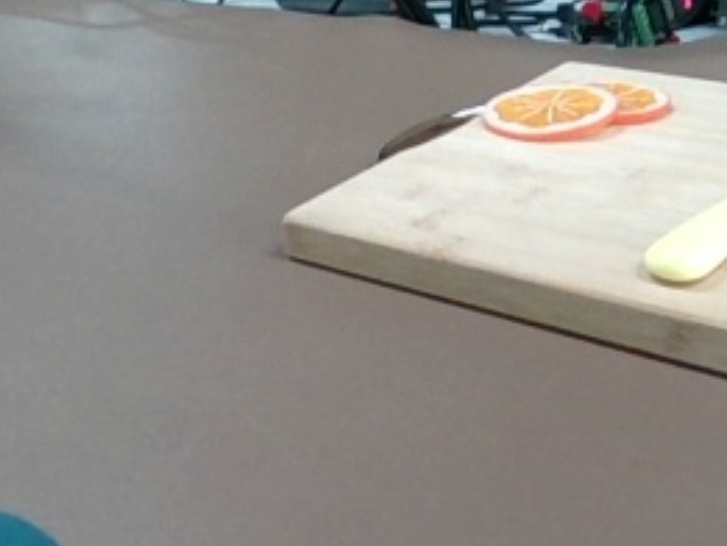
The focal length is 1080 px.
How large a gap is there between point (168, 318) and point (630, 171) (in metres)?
0.189

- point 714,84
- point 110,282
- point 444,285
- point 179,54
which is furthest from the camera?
point 179,54

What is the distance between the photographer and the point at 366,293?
15.00 inches

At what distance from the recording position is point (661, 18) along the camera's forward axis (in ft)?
2.254

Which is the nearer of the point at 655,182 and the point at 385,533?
the point at 385,533

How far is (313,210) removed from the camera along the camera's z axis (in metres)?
0.409

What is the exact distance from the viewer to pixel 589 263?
1.165ft

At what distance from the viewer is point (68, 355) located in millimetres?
352

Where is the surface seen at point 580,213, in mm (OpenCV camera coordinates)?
(79, -21, 394)

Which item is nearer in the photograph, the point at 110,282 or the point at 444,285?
the point at 444,285

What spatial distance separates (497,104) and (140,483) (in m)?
0.274

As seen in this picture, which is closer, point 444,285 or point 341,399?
point 341,399

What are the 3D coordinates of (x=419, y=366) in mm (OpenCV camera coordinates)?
(17, 29, 335)

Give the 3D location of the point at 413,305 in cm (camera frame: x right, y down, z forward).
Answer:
(1.7, 1.2, 37.0)

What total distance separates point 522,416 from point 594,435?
2.2 cm

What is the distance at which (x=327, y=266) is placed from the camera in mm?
399

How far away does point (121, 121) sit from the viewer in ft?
1.882

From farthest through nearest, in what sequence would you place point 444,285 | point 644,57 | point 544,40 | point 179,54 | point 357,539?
point 544,40 > point 179,54 > point 644,57 > point 444,285 > point 357,539

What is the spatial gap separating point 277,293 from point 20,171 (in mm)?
186

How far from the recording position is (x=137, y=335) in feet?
1.187

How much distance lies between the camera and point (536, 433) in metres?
0.297

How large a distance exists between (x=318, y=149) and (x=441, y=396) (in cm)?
22.7

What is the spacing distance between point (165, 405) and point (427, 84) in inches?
12.93
